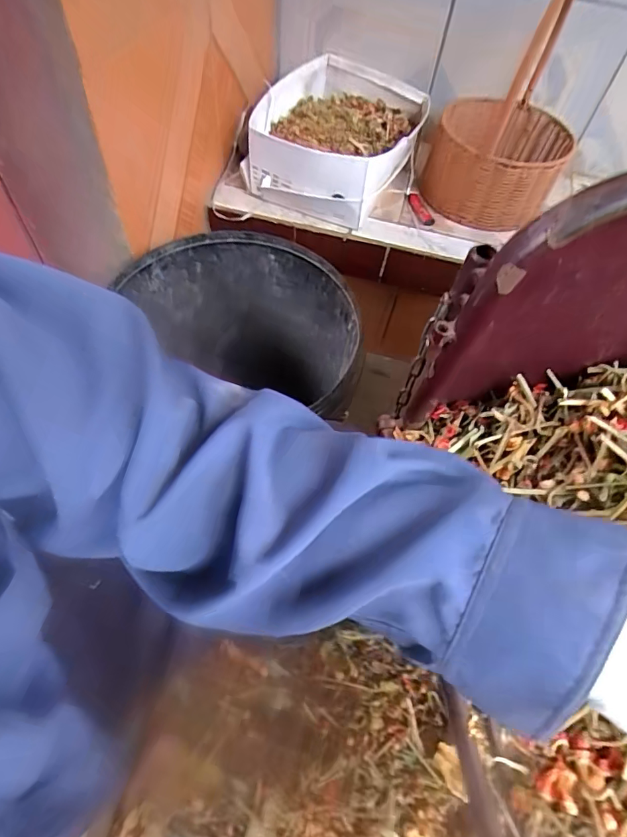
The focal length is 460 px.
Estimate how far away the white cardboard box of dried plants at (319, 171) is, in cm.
78.5
